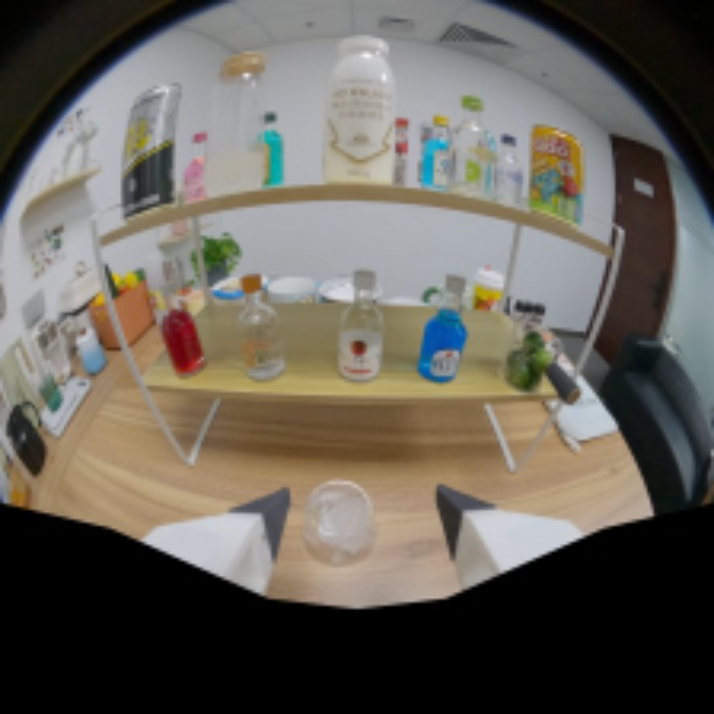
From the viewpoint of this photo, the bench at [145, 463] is 318 millimetres away.
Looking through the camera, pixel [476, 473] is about 346 millimetres away.
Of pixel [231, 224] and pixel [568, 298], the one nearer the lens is pixel [231, 224].
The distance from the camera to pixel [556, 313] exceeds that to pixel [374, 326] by 1983 millimetres.
